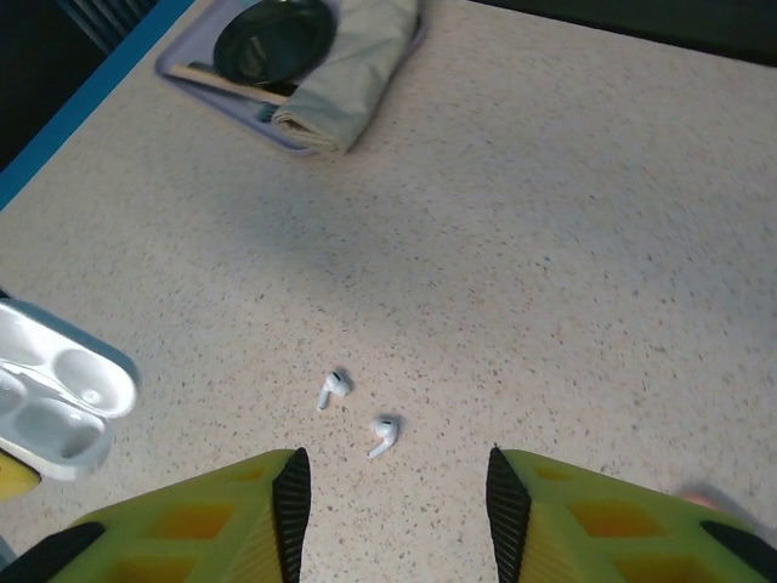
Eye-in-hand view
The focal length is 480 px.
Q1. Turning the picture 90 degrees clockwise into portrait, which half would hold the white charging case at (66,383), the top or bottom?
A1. top

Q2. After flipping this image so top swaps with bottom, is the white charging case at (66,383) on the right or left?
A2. left

